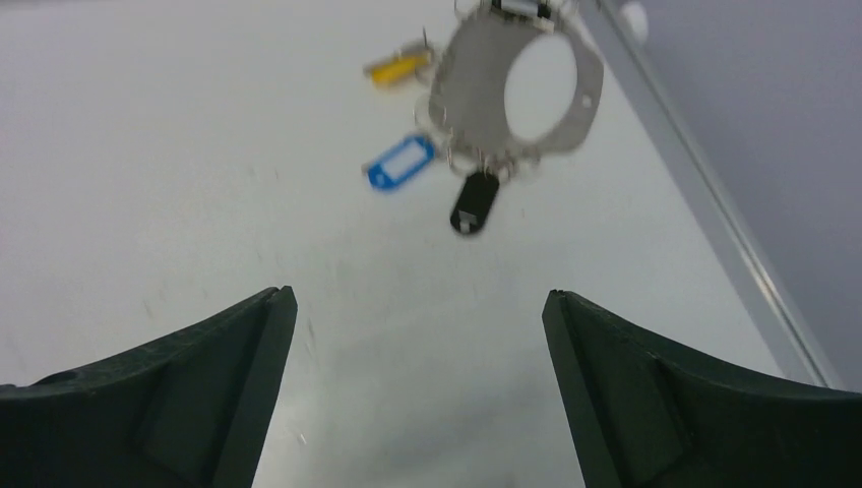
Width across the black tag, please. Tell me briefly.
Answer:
Around 2.1 cm, I'd say.
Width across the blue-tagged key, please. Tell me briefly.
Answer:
Around 2.4 cm, I'd say.
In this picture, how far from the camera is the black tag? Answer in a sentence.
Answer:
I'd estimate 27.8 cm.
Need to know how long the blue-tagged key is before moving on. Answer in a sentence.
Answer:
It comes to about 5.0 cm.
